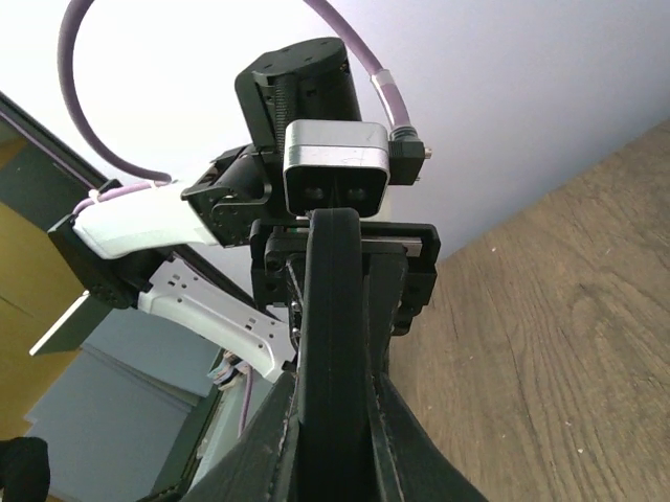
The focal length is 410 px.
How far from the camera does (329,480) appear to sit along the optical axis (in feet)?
0.212

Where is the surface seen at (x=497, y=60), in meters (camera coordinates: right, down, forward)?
(0.236, -0.274, 0.580)

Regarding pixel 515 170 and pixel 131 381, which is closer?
pixel 515 170

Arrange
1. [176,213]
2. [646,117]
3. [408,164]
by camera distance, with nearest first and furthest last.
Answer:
1. [408,164]
2. [176,213]
3. [646,117]

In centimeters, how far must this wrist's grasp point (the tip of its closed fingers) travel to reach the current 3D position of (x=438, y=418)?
43.2

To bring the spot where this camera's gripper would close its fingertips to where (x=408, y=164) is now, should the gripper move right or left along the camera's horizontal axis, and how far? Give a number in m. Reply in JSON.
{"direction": "right", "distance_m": 0.031}

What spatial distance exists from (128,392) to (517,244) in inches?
138.16

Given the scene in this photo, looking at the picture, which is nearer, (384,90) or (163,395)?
(384,90)

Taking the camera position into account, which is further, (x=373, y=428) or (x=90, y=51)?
(x=90, y=51)

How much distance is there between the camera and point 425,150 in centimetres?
17.5

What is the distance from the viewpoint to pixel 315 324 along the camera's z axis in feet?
0.262

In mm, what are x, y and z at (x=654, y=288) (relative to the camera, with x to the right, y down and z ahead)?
(311, 36, 391)

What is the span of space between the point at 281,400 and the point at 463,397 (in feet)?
1.466

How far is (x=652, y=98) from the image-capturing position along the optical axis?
583mm

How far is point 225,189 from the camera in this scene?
0.973ft

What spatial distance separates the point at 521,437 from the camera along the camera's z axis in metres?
0.387

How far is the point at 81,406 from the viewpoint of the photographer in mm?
3001

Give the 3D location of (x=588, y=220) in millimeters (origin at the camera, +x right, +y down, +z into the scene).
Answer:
(326, -39, 516)

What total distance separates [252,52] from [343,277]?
62.3 cm

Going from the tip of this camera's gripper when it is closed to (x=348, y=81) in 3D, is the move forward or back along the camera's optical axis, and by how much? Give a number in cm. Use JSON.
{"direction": "forward", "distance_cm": 14.0}

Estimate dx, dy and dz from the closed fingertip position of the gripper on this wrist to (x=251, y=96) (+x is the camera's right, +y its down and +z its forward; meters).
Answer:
(-0.051, -0.129, 0.153)

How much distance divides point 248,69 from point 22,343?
368.5cm

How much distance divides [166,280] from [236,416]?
499mm

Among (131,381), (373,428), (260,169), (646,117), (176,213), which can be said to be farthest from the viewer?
(131,381)

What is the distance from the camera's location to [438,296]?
2.110 ft

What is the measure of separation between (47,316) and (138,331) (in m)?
0.687

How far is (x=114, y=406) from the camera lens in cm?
314.8
